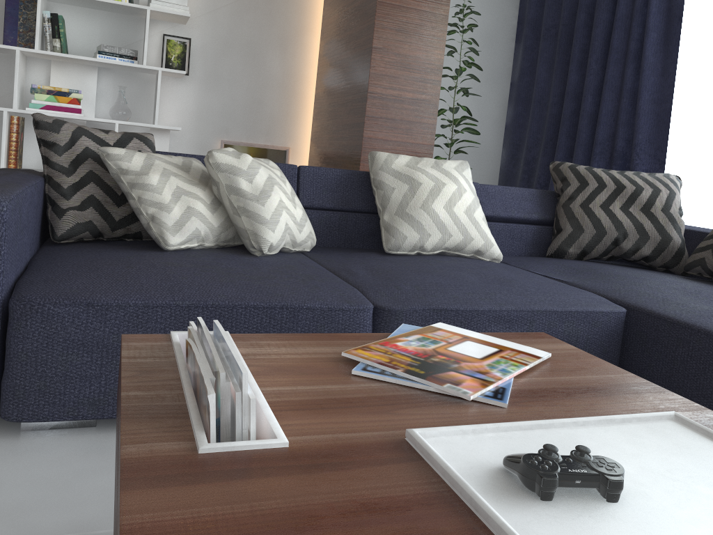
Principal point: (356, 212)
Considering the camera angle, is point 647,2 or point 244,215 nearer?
point 244,215

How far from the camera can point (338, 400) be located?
781 mm

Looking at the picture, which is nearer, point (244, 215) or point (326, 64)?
point (244, 215)

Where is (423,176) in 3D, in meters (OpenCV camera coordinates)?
(0.26, -0.14, 2.36)

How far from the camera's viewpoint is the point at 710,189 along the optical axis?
3296 mm

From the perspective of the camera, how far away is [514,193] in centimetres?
279

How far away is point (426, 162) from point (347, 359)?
1591mm

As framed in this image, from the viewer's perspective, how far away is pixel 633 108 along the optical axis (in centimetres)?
381

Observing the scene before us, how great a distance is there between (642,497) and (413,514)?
0.79 feet

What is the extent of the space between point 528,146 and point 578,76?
656mm

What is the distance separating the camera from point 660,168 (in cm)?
357

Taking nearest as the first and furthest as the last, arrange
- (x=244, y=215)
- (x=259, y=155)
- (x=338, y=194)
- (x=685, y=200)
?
(x=244, y=215) → (x=338, y=194) → (x=685, y=200) → (x=259, y=155)

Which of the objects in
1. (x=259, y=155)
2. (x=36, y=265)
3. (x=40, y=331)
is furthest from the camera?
(x=259, y=155)

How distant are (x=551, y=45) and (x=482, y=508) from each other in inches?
176

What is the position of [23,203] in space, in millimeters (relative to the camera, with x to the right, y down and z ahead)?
(-796, -23, 1469)

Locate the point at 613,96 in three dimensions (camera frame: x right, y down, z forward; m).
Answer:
(1.64, -0.74, 3.92)

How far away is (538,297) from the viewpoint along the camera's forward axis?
1.82 m

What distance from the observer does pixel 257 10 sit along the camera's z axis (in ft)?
14.2

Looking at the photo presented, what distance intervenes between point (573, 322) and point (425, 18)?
229cm

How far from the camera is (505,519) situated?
54 cm

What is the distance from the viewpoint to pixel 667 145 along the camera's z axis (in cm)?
353

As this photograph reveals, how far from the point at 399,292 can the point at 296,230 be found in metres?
0.54

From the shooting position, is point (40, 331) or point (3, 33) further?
point (3, 33)
